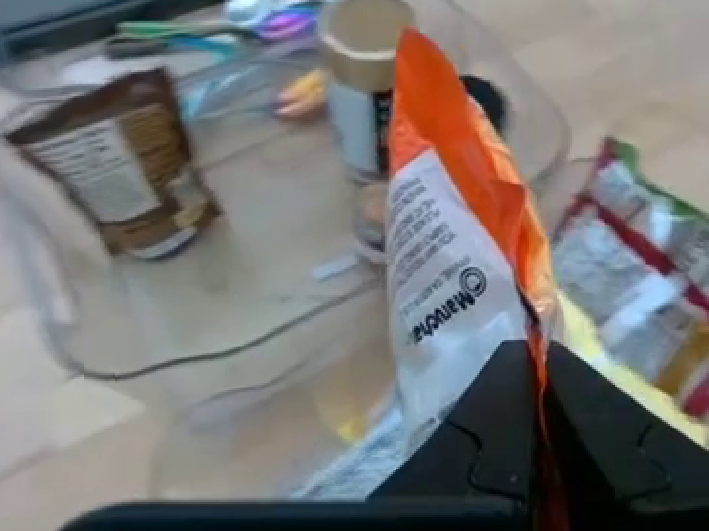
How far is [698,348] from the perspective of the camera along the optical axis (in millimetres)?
250

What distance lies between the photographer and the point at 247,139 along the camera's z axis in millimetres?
462

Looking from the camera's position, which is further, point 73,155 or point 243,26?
point 243,26

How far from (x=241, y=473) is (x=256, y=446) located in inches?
0.61

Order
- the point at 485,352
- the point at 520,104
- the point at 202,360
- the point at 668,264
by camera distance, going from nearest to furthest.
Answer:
the point at 485,352
the point at 668,264
the point at 202,360
the point at 520,104

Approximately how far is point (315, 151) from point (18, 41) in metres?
0.24

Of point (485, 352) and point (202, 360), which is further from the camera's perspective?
point (202, 360)

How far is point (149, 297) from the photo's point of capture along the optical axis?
15.96 inches

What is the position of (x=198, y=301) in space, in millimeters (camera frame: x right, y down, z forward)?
(-91, 21, 402)

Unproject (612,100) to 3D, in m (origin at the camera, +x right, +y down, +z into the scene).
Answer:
(0.197, -0.127, 0.457)

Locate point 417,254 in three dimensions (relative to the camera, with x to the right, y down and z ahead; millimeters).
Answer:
(11, -2, 112)

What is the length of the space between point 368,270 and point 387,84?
0.12 m

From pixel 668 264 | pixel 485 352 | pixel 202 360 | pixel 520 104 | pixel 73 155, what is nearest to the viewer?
pixel 485 352

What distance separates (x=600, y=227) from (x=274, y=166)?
9.51 inches

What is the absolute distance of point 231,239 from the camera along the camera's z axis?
16.58 inches

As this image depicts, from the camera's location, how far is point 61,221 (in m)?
0.44

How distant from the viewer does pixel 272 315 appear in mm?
393

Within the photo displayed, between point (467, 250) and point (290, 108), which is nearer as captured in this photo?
point (467, 250)

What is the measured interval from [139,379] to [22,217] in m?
0.15

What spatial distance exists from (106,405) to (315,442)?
11.7 cm

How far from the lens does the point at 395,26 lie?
1.146 ft

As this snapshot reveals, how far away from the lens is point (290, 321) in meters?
0.39

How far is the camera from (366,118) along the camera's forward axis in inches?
14.72
